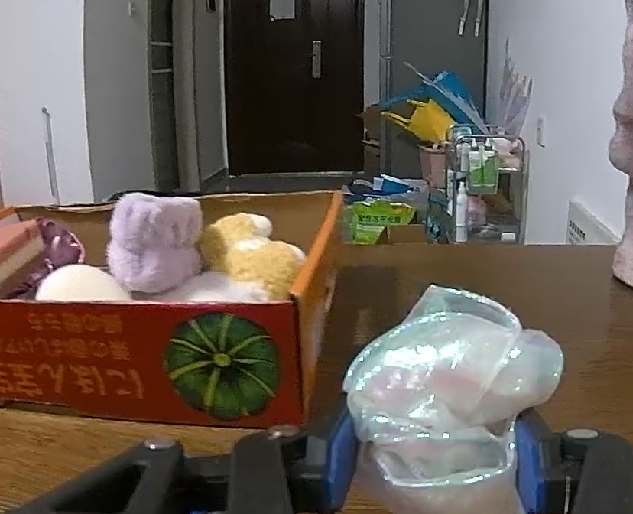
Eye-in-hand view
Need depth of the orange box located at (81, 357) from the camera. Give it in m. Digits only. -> 0.28
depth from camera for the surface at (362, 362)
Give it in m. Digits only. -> 0.13
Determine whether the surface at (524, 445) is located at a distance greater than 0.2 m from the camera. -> no
